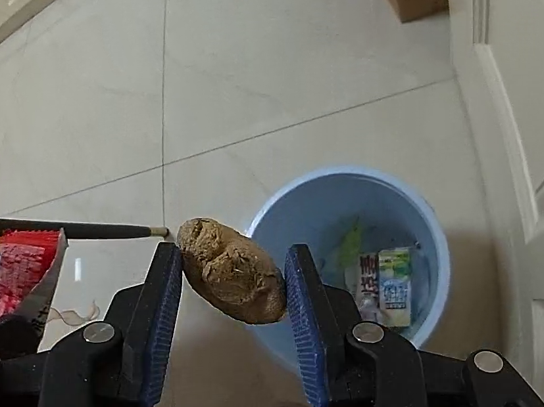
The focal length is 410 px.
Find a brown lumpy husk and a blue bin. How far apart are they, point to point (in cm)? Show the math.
Brown lumpy husk: pixel (231, 272), depth ≈ 11.2 cm
Blue bin: pixel (312, 213), depth ≈ 51.6 cm
Gap in the image plane ≈ 11.5 cm
Depth gap = 51.6 - 11.2 = 40.4 cm
Distance = √(gap in the image plane² + depth gap²) = √(11.5² + 40.4²) = 42.0 cm
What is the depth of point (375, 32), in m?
0.761
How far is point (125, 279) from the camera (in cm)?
84.7
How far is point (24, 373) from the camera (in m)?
0.065
